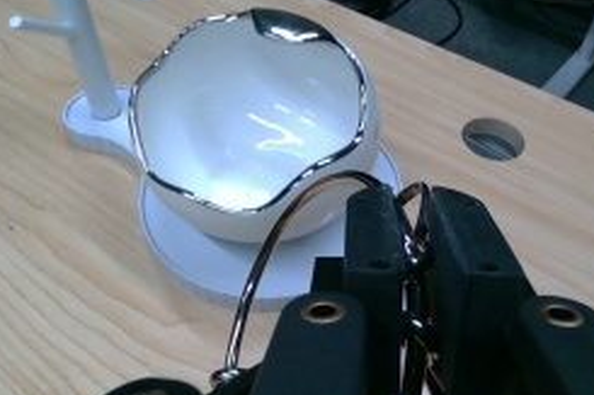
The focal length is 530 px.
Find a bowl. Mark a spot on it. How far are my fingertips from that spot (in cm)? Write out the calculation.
Where the fingertips would meet: pixel (409, 243), depth ~ 11.2 cm
Bowl: pixel (253, 98), depth ~ 33.4 cm
Forward = object depth - fingertip depth = 33.4 - 11.2 = 22.2 cm
Right of the fingertips ~ -8.1 cm
Down from the fingertips ~ -7.9 cm
Distance = sqrt(forward**2 + right**2 + down**2) = sqrt(22.2**2 + (-8.1)**2 + (-7.9)**2) = 24.9 cm
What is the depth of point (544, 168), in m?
0.397
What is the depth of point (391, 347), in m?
0.080
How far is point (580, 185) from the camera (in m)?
0.387
